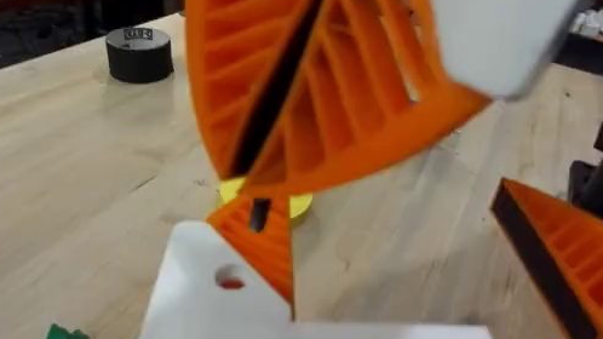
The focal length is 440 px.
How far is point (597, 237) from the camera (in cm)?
16.7
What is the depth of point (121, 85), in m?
0.594
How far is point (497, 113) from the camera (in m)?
0.656
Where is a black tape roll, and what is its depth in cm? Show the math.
Location: (138, 44)
Opposite edges: (108, 55), (171, 55)
Size in the image = 171 - 108 = 63 px
Actual size: about 8.1 cm
Distance = focal length * actual size / size in the image = 440 * 8.1 / 63 = 56.6 cm
